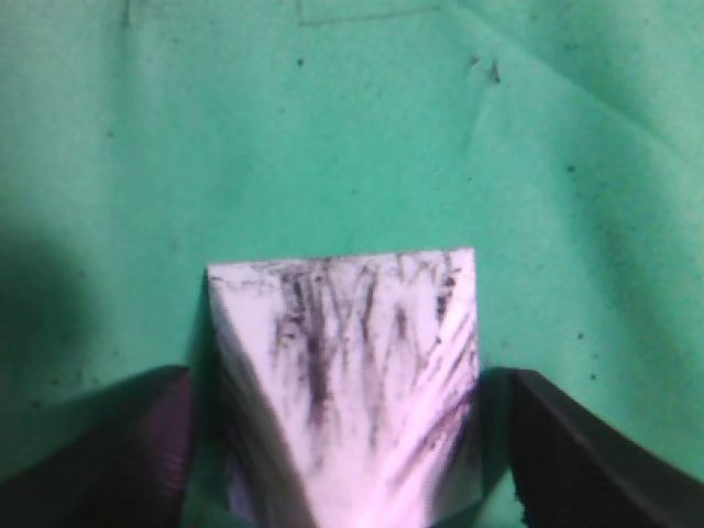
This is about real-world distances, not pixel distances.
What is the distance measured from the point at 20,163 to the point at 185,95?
0.127 ft

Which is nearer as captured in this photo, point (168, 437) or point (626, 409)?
point (168, 437)

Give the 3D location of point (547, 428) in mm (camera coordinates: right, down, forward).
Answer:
(34, 33, 96)

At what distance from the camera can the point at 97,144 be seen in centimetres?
11.8

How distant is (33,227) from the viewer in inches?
4.72

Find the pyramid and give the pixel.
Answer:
(352, 364)

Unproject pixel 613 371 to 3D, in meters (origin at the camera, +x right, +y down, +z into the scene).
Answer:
(0.059, 0.029, 0.124)

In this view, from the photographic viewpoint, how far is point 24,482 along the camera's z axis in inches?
2.84

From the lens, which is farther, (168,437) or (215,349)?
(215,349)

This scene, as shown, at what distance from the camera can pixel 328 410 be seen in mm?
109

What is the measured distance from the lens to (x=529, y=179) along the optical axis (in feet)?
0.386

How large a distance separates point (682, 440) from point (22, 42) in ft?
0.558

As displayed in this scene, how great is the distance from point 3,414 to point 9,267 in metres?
0.034

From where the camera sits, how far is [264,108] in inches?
4.61

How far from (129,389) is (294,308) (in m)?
0.045

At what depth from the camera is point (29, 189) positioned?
0.119m

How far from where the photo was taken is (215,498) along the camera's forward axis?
0.121 metres

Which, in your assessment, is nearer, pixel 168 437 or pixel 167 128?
pixel 168 437
